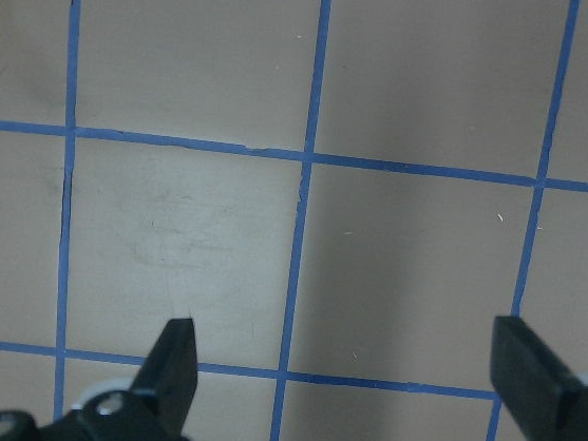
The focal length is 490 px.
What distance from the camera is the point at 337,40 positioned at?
0.47m

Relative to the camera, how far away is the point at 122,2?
0.47 metres

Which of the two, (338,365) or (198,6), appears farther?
(338,365)

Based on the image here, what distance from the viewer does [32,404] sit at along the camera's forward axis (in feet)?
1.71

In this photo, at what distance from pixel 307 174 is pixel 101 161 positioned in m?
0.21

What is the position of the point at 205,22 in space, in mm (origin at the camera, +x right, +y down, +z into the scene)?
(-86, -192, 472)

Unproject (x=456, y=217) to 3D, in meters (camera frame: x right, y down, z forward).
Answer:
(0.169, -0.003, 0.504)

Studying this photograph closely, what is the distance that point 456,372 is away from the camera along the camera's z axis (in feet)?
1.71

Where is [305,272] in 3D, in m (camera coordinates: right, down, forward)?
(0.012, 0.054, 0.507)

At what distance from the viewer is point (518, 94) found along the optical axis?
49.4cm

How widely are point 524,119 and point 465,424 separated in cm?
32.9

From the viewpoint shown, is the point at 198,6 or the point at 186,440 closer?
the point at 186,440

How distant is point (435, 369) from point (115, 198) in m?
0.38

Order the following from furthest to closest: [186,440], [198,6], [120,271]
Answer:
[120,271] → [198,6] → [186,440]

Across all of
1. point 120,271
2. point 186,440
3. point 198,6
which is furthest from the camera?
point 120,271

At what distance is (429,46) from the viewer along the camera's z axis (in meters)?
0.48

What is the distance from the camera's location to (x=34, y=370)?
51.8 cm

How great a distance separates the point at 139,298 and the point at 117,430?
438 millimetres

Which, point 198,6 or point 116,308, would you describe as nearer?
point 198,6

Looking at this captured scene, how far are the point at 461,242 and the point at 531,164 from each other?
0.352 ft

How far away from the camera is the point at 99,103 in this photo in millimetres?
482

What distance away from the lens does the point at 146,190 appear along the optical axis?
0.49 metres
